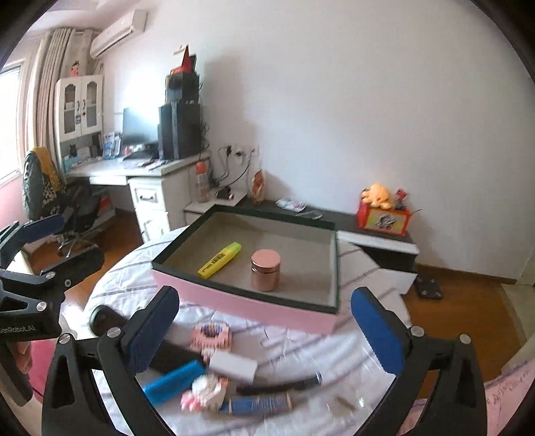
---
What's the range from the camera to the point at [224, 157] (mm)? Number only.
1384
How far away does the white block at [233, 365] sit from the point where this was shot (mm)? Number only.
179
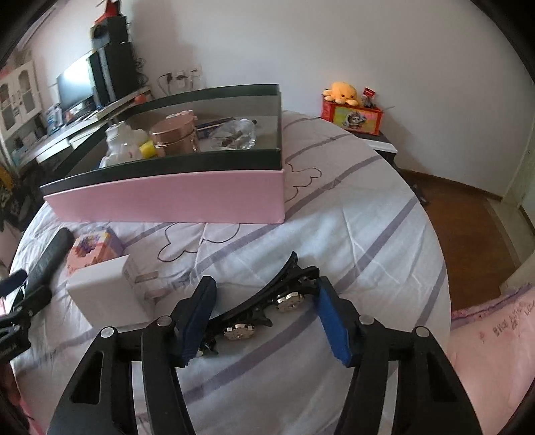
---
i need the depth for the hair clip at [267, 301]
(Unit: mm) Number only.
101
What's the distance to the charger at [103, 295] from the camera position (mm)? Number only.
84
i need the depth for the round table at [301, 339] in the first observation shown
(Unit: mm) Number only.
243
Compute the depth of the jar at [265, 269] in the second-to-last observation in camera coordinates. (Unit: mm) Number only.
291
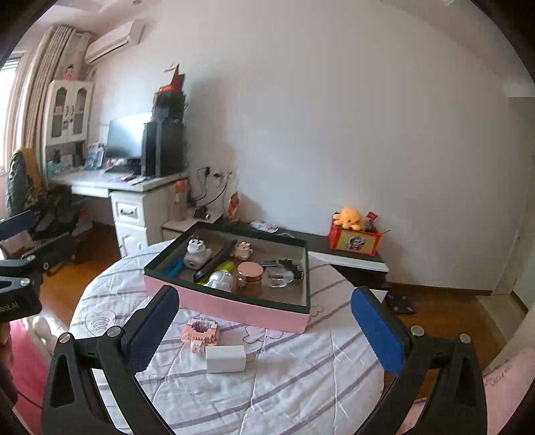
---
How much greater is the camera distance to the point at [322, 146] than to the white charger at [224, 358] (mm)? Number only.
1043
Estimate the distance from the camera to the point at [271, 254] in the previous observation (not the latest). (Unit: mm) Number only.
132
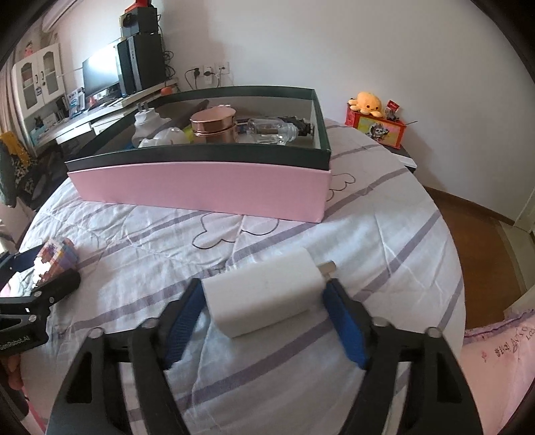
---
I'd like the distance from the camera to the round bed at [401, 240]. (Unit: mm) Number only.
134
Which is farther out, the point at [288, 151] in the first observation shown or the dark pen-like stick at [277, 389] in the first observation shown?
point at [288, 151] in the first observation shown
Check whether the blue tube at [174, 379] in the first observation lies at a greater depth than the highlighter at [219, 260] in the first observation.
No
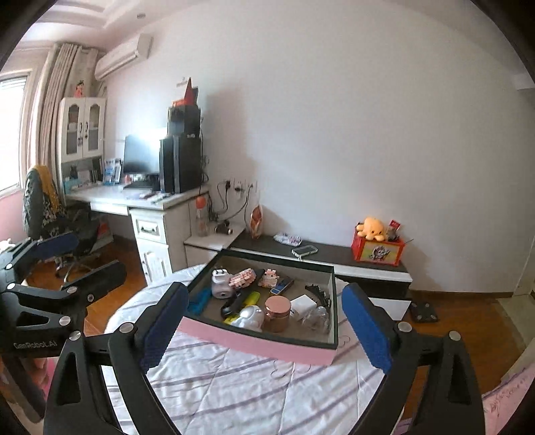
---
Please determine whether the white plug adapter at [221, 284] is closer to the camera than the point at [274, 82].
Yes
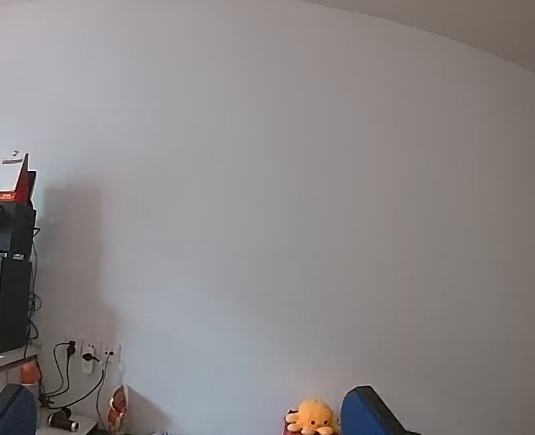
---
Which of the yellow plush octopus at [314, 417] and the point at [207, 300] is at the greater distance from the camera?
point at [207, 300]
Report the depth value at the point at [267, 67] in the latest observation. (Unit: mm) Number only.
1883
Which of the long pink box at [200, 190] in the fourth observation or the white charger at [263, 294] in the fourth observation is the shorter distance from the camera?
white charger
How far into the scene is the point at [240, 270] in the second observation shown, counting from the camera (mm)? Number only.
125
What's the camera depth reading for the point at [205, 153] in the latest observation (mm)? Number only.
1745
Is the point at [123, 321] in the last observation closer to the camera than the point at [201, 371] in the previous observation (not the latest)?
No
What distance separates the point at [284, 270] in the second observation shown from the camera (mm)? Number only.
115
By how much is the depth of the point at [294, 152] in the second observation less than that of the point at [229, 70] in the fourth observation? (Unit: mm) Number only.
745
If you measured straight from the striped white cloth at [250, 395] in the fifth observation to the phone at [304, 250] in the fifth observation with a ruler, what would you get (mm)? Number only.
1111
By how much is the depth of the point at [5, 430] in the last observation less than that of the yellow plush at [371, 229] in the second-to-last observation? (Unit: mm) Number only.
1049
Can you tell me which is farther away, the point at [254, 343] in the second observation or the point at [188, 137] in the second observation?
point at [188, 137] in the second observation
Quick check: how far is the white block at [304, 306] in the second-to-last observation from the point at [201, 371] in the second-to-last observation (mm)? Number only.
223
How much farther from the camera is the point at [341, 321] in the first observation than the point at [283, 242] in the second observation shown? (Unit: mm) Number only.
128
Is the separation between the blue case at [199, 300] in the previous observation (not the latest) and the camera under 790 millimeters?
Yes
